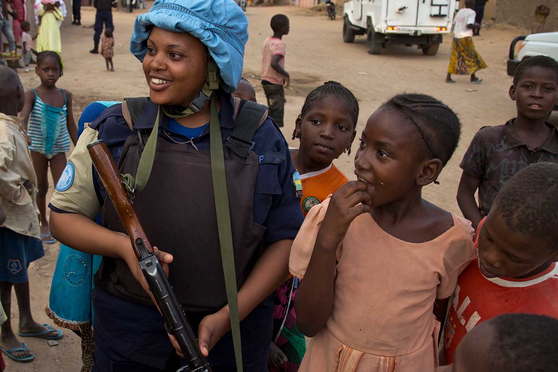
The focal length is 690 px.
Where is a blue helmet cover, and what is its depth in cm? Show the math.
Position in the image: (199, 24)
Edge pixels: (151, 6), (244, 44)
Size in pixels = √((244 − 151)² + (44 − 6)²) = 100 px
Real size ≈ 24.2 cm
Depth = focal length × real size / size in pixels = 690 × 24.2 / 100 = 167.0 cm
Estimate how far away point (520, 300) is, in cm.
163.9
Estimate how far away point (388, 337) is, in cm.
165.2
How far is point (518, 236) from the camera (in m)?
1.566
